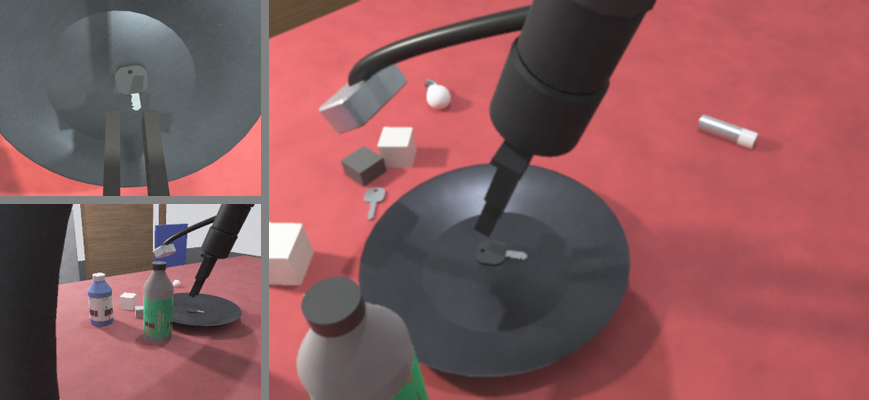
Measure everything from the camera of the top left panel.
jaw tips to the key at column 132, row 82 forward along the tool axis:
4 cm
